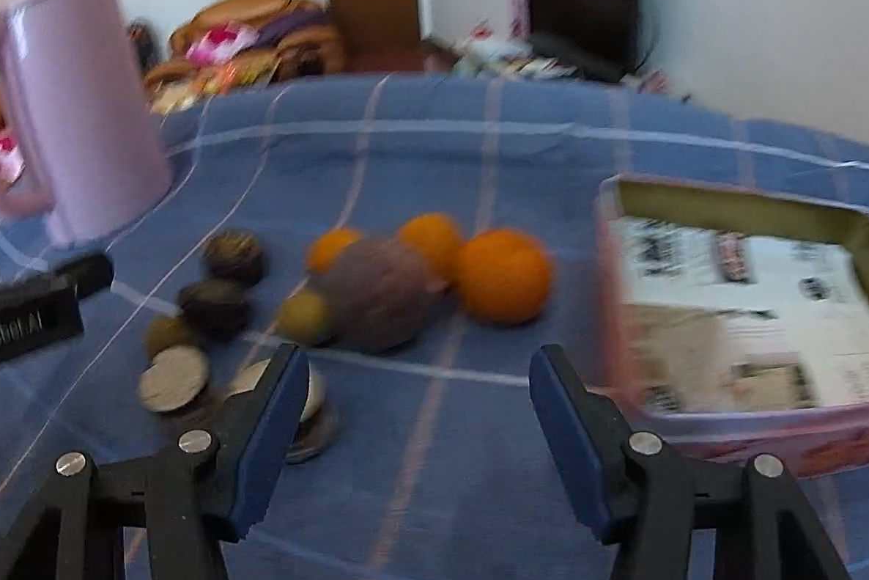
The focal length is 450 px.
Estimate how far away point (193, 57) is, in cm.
289.7
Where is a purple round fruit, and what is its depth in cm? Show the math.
Pixel: (384, 295)
Edges: (332, 330), (424, 259)
Size in pixels = √((424 − 332)² + (330 − 259)²) = 116 px
Real size ≈ 5.0 cm
Depth = focal length × real size ÷ size in pixels = 450 × 5.0 ÷ 116 = 19.4 cm
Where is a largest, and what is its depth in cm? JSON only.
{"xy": [503, 275], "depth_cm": 19.2}
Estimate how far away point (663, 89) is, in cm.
121.2
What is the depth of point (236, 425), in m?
0.077
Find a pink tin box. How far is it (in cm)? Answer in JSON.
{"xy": [785, 394], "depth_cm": 14.3}
